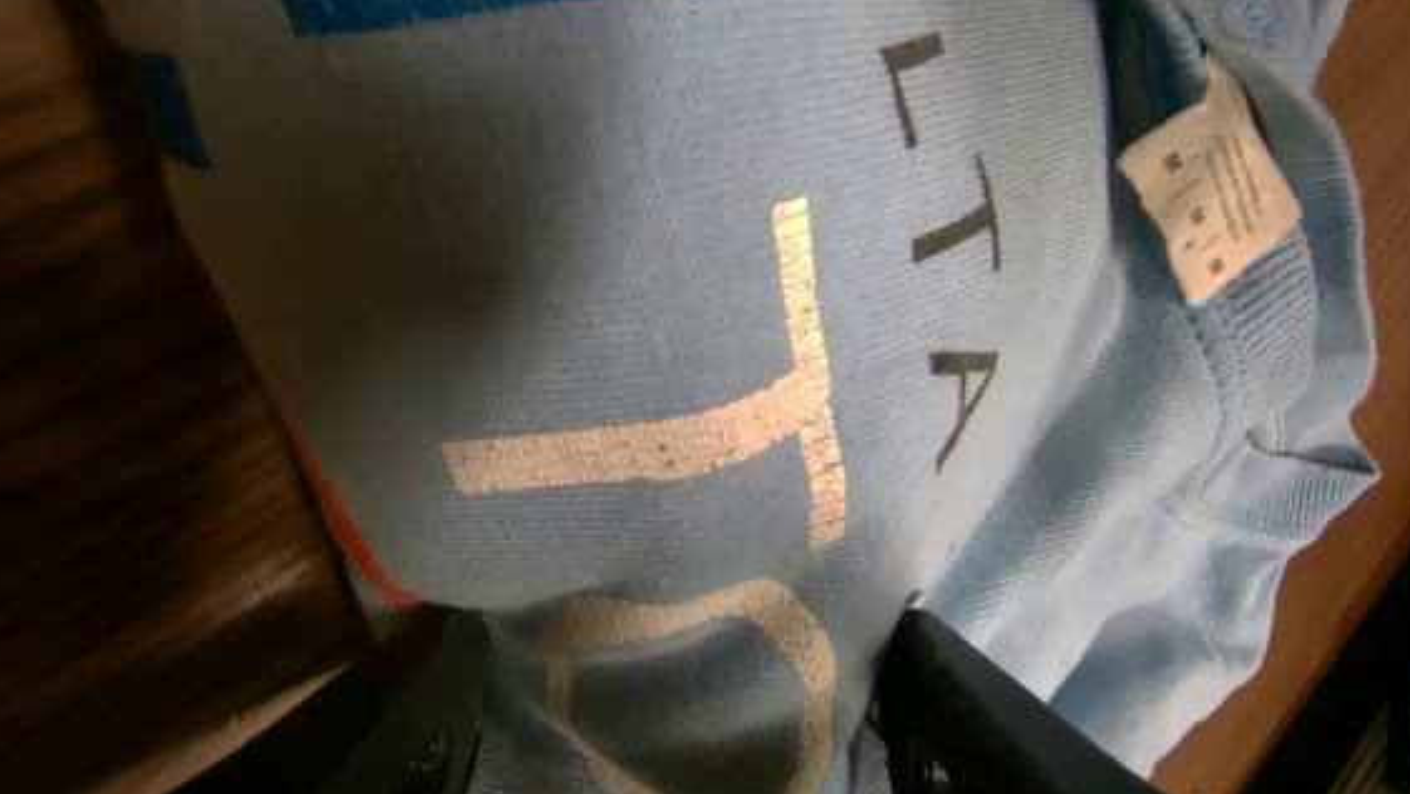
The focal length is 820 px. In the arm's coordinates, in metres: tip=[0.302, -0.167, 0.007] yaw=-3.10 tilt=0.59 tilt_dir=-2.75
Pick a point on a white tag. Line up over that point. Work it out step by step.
White tag: pixel (1200, 169)
Going straight down, the gripper lands at: (679, 640)
Error right in the image ~ 0.088 m
Error up in the image ~ 0.052 m
Image right, in the arm's axes = (cos(yaw), sin(yaw)) = (cos(-3.10), sin(-3.10)) = (-0.999, -0.042)
Image up, in the arm's axes = (-sin(yaw), cos(yaw)) = (0.042, -0.999)
Move = error right * image right + error up * image up = 0.088 * (-0.999, -0.042) + 0.052 * (0.042, -0.999) = (-0.086, -0.056) m
Target = tip + move = (0.302, -0.167) + (-0.086, -0.056) = (0.216, -0.223) m
Distance to move = sqrt((-0.086)**2 + (-0.056)**2) = 0.103 m
Lined up already (within 0.02 m)? 0.103 >= 0.02, so no
